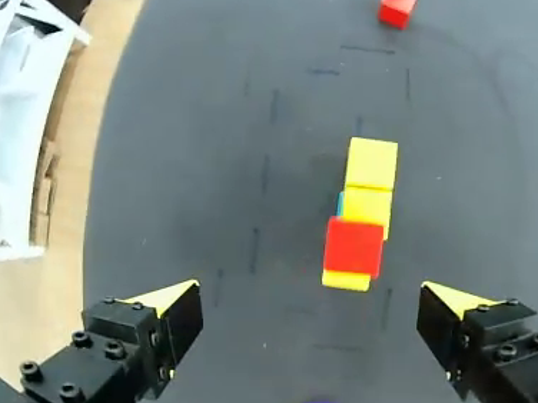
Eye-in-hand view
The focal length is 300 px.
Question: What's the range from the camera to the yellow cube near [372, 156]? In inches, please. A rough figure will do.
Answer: 7 inches.

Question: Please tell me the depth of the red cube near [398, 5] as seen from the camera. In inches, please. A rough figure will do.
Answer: 10 inches.

